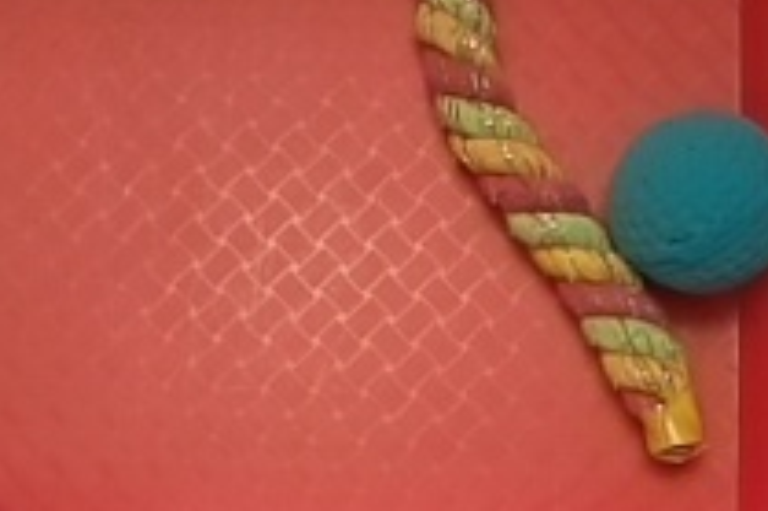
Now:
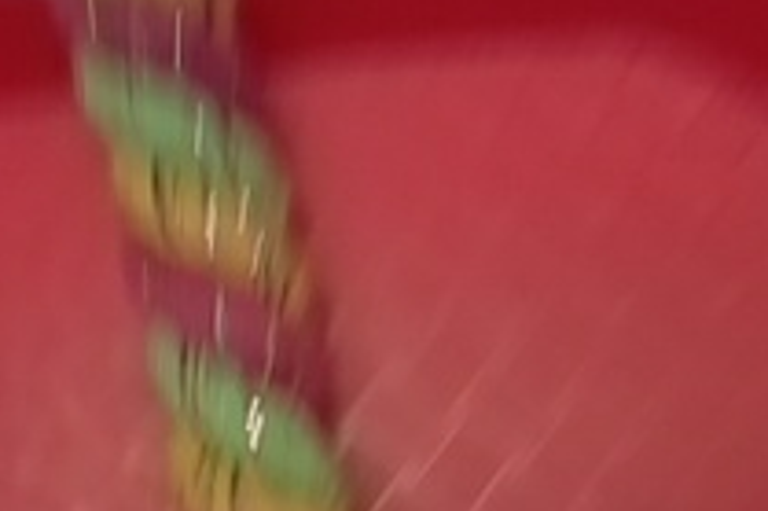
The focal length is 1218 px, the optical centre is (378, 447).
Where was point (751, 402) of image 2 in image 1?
out of view
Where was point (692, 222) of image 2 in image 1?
out of view
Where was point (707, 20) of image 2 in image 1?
out of view
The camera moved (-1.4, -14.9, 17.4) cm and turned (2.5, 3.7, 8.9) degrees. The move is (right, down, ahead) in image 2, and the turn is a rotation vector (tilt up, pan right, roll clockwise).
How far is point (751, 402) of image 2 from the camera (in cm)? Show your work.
Same point in image 1: out of view, so can't triangulate
Depth by eye ≈ 13.1 cm
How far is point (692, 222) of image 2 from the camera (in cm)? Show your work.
Same point in image 1: out of view, so can't triangulate
Depth by eye ≈ 13.4 cm
